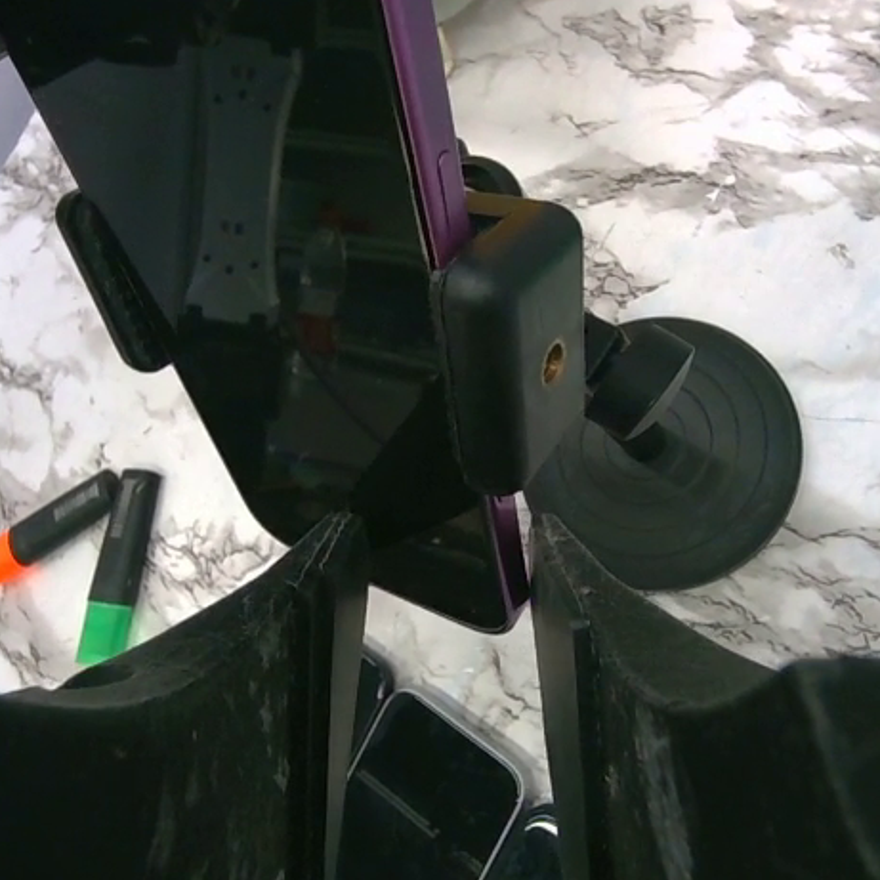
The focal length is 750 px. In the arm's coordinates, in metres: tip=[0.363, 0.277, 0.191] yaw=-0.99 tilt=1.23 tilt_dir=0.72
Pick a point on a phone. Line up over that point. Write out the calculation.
Phone: at (436, 796)
Spot straight below the gripper: (444, 533)
Gap right in the image ≈ -0.082 m
Gap up in the image ≈ -0.070 m
Image right, in the arm's axes = (cos(yaw), sin(yaw)) = (cos(-0.99), sin(-0.99)) = (0.549, -0.836)
Image up, in the arm's axes = (-sin(yaw), cos(yaw)) = (0.836, 0.549)
Move = gap right × image right + gap up × image up = -0.082 × (0.549, -0.836) + (-0.070) × (0.836, 0.549) = (-0.104, 0.030) m
Target = tip + move = (0.363, 0.277) + (-0.104, 0.030) = (0.259, 0.307) m
Distance to move = √((-0.104)² + 0.030²) = 0.108 m
Lined up before the move (within 0.02 m)? 0.108 ≥ 0.02, so no
